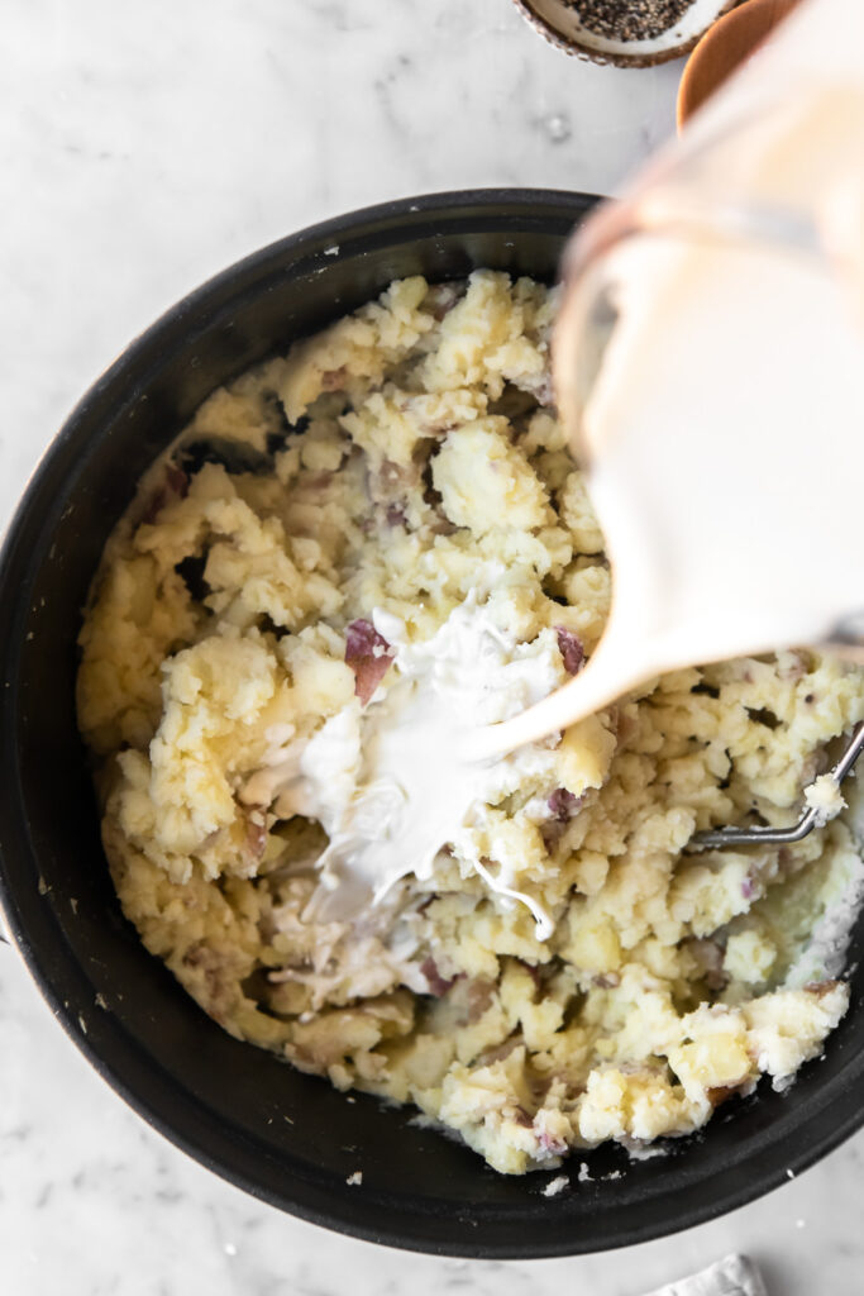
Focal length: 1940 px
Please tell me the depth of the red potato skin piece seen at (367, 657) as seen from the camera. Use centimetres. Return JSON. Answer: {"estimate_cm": 51.3}
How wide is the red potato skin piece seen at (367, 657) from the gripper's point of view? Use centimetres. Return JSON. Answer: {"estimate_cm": 1.3}
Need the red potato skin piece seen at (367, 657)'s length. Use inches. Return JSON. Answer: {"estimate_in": 0.9}
